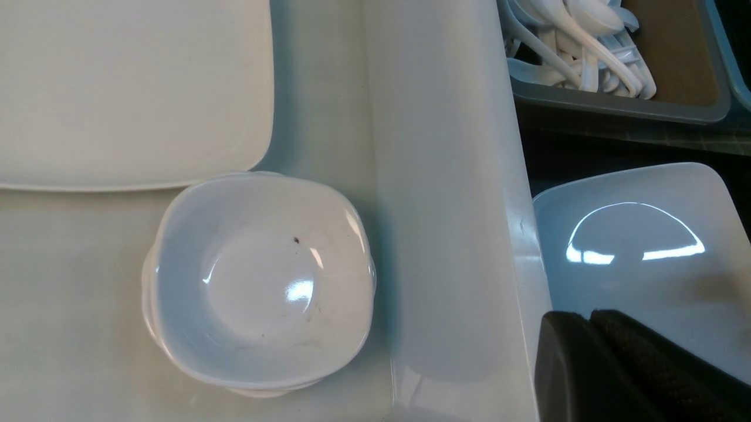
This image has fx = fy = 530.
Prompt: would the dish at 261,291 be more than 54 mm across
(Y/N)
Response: Y

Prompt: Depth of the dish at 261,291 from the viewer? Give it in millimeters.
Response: Somewhere near 328 mm.

